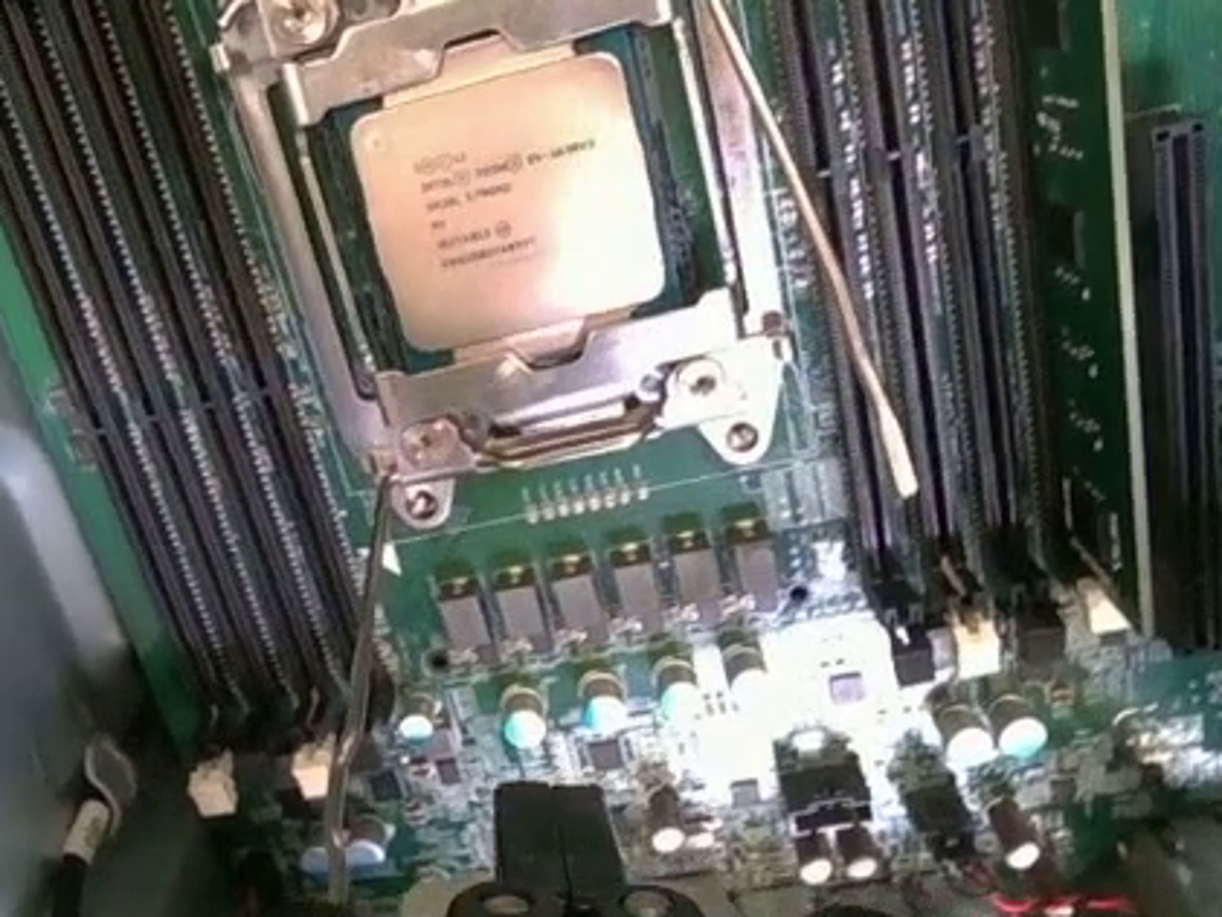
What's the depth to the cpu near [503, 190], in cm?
about 17.4 cm
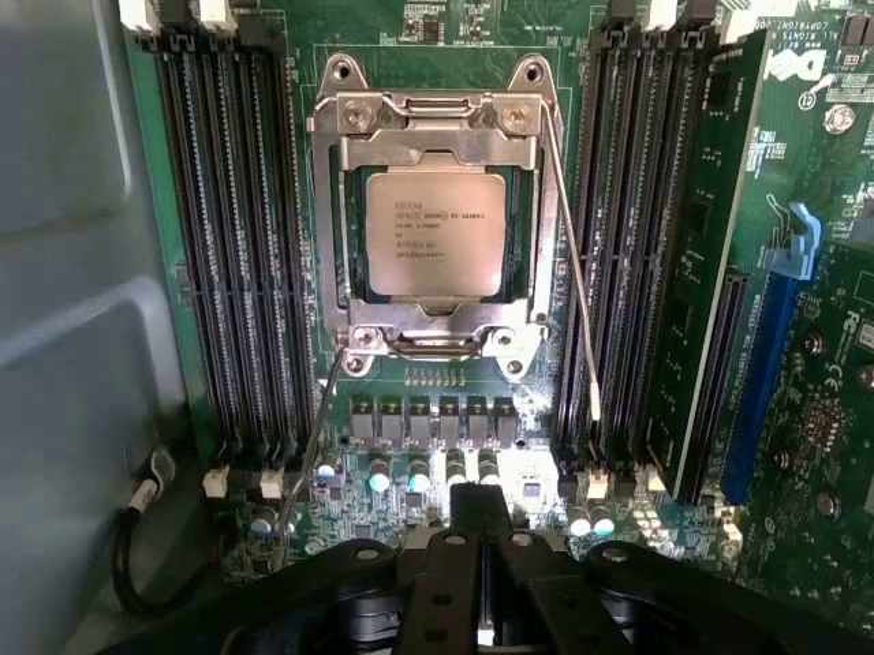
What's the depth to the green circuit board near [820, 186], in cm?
about 16.9 cm
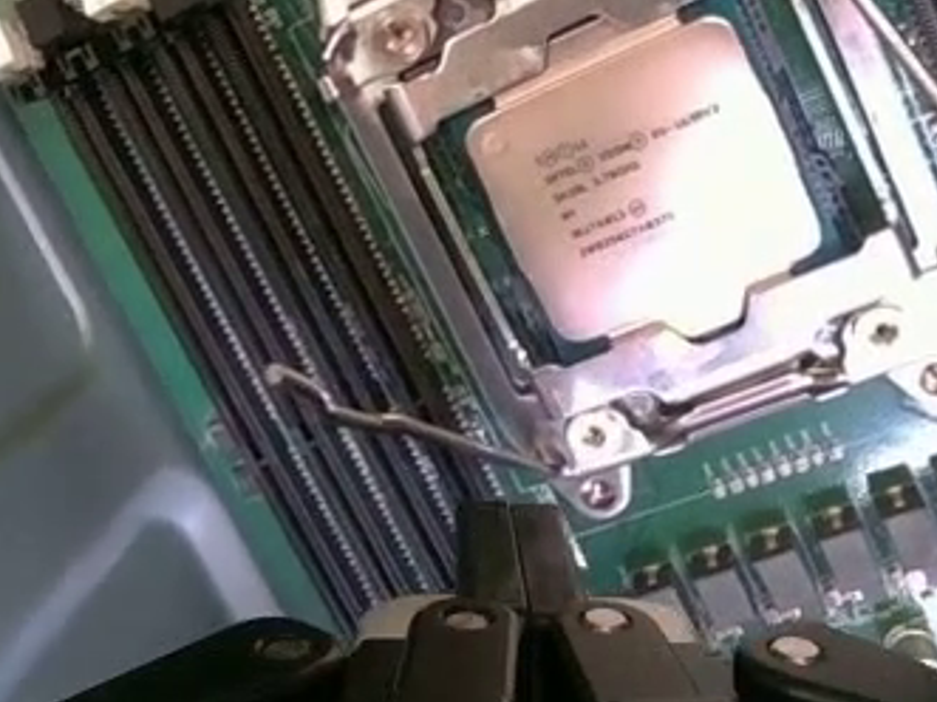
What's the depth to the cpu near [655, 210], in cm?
about 16.5 cm
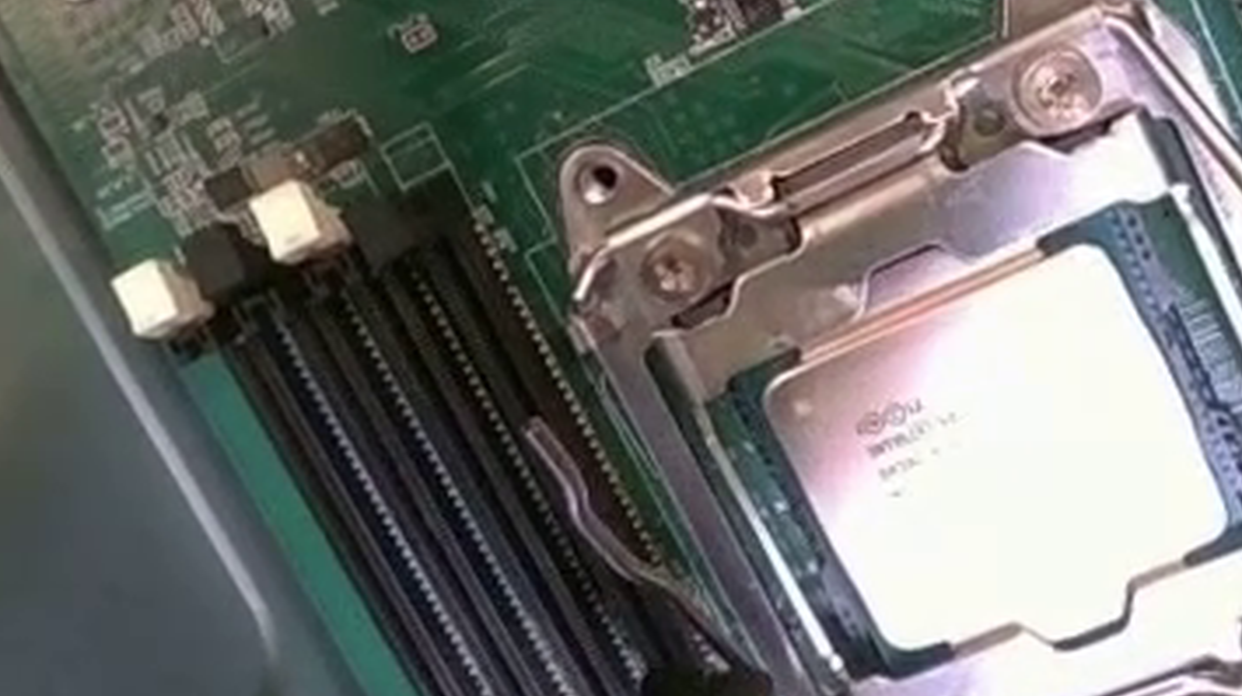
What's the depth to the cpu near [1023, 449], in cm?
about 15.6 cm
